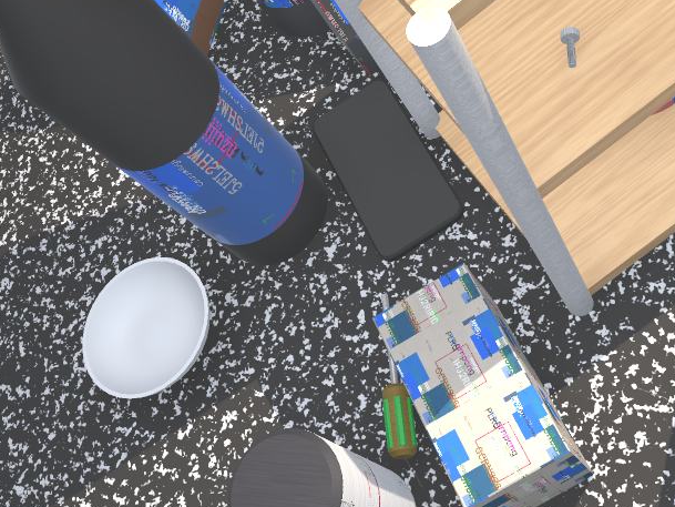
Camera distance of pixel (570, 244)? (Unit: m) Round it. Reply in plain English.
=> Maybe 0.57 m.
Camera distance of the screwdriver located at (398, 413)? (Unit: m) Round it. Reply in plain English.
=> Maybe 0.57 m.
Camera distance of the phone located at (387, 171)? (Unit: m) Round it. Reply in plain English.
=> Maybe 0.66 m.
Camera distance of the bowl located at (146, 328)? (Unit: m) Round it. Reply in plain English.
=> Maybe 0.70 m.
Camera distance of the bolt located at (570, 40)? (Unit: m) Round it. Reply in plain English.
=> Maybe 0.46 m.
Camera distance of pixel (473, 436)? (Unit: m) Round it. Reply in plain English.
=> Maybe 0.49 m.
